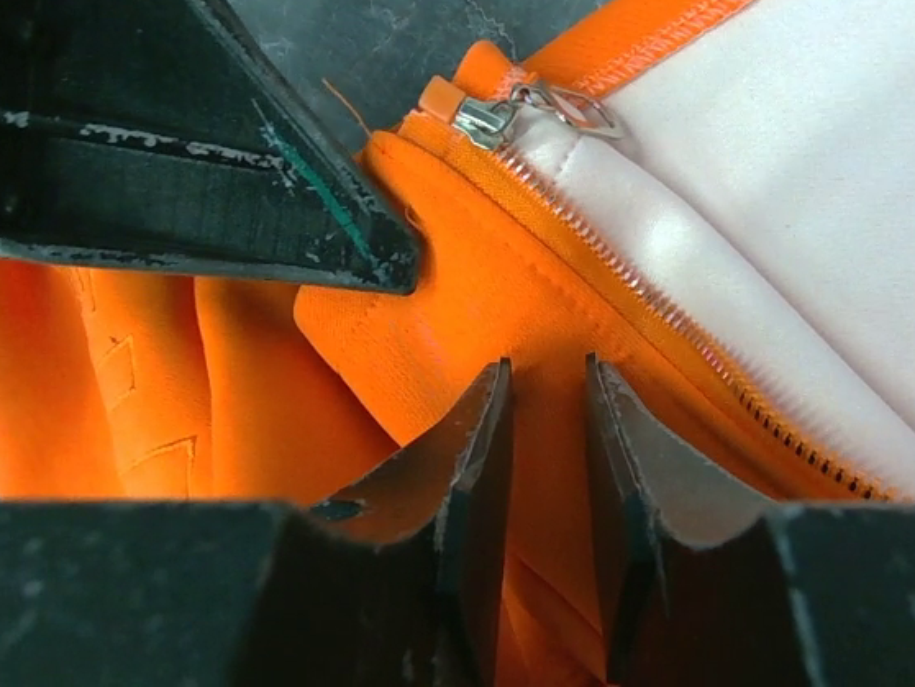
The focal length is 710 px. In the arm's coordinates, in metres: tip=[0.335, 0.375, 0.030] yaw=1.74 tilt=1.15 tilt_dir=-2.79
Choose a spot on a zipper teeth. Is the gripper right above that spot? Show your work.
Zipper teeth: at (715, 354)
Spot straight below the gripper: (547, 375)
Gap right in the picture ~ 0.034 m
Gap up in the picture ~ 0.002 m
Picture right, in the arm's axes = (cos(yaw), sin(yaw)) = (cos(1.74), sin(1.74)) = (-0.168, 0.986)
Picture up, in the arm's axes = (-sin(yaw), cos(yaw)) = (-0.986, -0.168)
Move = gap right * picture right + gap up * picture up = 0.034 * (-0.168, 0.986) + 0.002 * (-0.986, -0.168) = (-0.008, 0.033) m
Target = tip + move = (0.335, 0.375) + (-0.008, 0.033) = (0.327, 0.408) m
Length of the move = sqrt((-0.008)**2 + 0.033**2) = 0.034 m
Lined up (within 0.02 m)? 0.034 >= 0.02, so no
